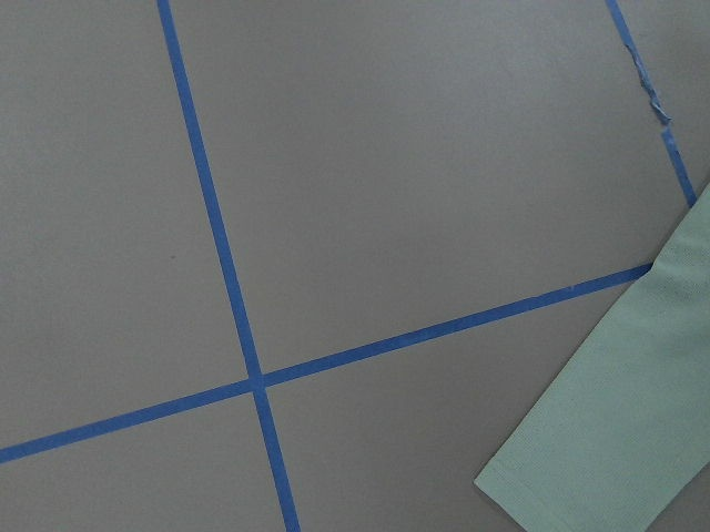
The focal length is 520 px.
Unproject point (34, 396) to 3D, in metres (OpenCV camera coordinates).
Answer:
(-0.237, 0.094, 0.380)

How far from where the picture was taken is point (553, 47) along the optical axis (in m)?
0.465

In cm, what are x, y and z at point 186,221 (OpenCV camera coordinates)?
(-13.5, -3.8, 41.2)

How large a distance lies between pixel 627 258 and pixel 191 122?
15.02 inches

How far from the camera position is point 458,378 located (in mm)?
405

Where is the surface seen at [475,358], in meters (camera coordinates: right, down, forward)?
(0.095, 0.071, 0.409)

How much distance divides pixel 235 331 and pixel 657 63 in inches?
17.51

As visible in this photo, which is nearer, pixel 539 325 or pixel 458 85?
pixel 539 325

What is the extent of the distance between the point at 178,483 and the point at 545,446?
278 millimetres

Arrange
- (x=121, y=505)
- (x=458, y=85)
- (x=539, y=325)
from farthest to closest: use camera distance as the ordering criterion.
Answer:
(x=458, y=85) > (x=539, y=325) > (x=121, y=505)

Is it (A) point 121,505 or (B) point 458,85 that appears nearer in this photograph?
(A) point 121,505

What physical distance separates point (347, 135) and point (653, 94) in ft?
0.923

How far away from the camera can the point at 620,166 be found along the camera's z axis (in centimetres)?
44.9

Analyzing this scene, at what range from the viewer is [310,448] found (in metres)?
0.387

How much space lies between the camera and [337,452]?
388 millimetres

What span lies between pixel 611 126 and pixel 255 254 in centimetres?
32.9

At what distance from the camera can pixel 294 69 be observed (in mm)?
443

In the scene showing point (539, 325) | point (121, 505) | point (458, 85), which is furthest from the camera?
point (458, 85)

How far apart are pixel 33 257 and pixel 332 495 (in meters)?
0.292

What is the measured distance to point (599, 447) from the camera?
1.318 ft

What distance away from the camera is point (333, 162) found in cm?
43.0

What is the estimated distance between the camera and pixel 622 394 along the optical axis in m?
0.411

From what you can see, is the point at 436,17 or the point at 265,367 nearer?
the point at 265,367
